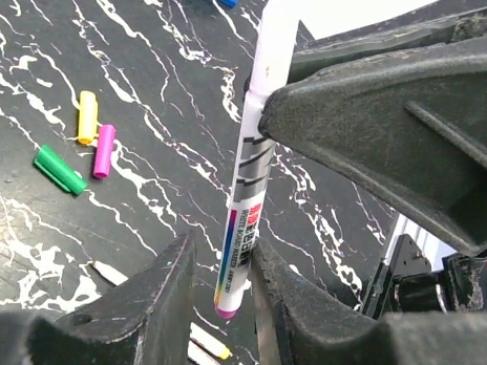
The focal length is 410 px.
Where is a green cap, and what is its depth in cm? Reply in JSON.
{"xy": [46, 160], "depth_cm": 28.7}
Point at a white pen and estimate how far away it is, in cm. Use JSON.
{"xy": [197, 356], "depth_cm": 31.1}
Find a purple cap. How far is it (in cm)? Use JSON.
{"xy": [106, 134], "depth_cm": 32.0}
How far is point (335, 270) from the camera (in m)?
0.456
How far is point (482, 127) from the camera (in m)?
0.108
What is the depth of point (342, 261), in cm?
46.8
